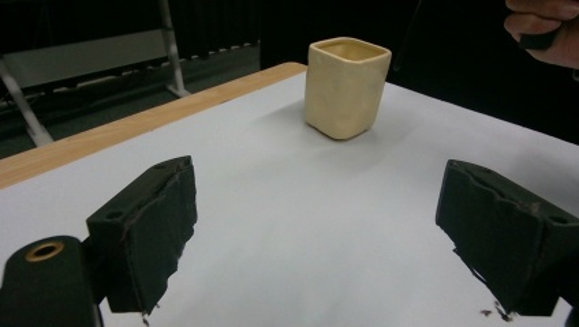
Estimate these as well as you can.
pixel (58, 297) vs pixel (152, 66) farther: pixel (152, 66)
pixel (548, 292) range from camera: 6.1 centimetres
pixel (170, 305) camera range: 21.8 centimetres
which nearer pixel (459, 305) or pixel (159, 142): pixel (459, 305)
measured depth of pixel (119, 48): 153.1 centimetres
